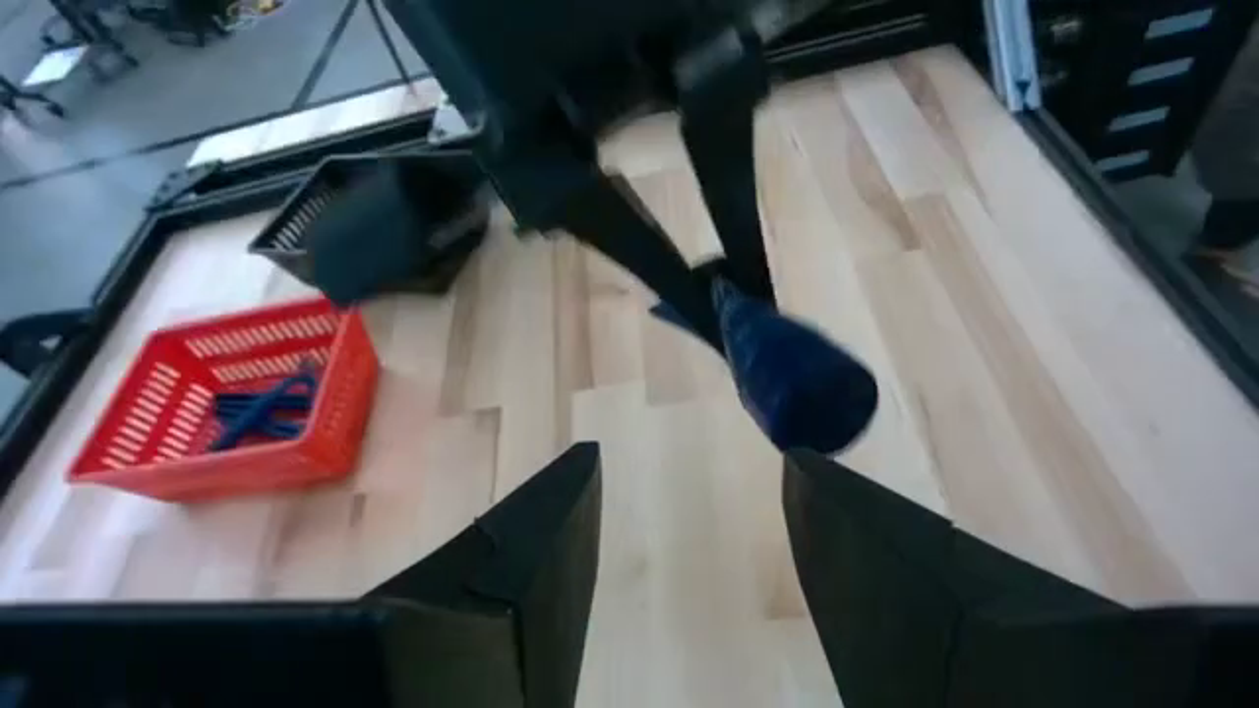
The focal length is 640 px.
the tube width (real) (inches)	1.0
